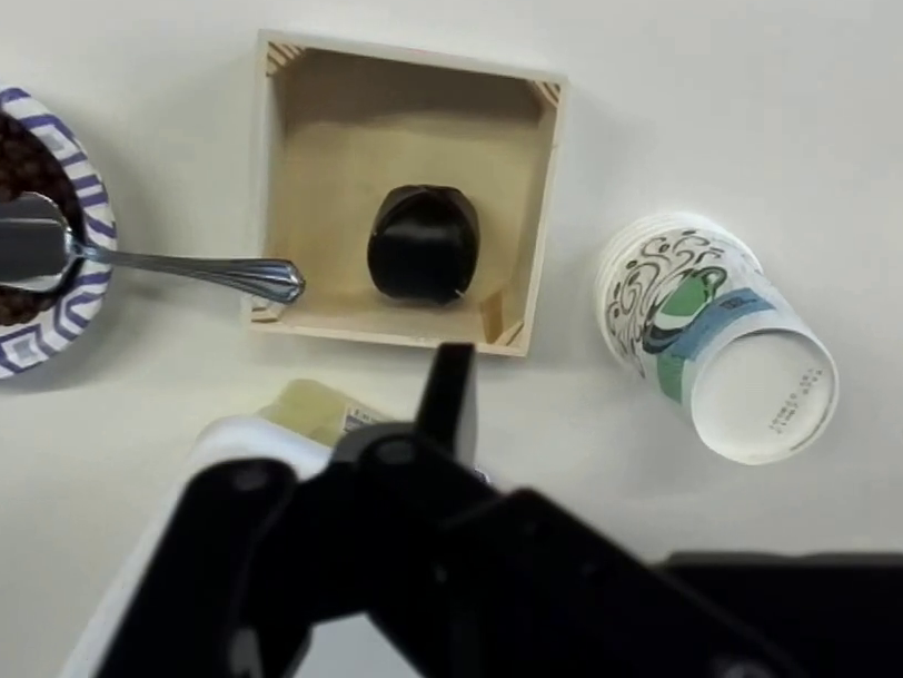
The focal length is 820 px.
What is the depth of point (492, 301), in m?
0.436
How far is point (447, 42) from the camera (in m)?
0.401
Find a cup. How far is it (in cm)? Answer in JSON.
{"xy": [707, 334], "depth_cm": 31.8}
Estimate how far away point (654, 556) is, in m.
0.502
